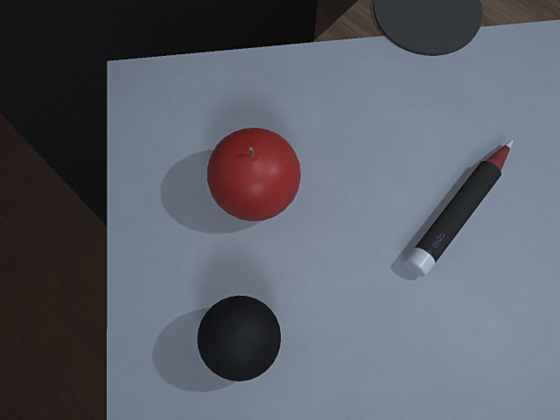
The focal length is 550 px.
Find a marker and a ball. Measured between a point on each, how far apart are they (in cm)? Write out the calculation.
Marker: pixel (457, 213), depth ~ 41.2 cm
Ball: pixel (239, 338), depth ~ 34.3 cm
Gap in the image plane ~ 17.8 cm
Depth gap = 41.2 - 34.3 = 6.9 cm
Straight-line distance = sqrt(gap in the image plane**2 + depth gap**2) = sqrt(17.8**2 + 6.9**2) = 19.1 cm
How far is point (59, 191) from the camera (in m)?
1.37
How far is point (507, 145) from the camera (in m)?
0.44
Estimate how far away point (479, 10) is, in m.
0.50
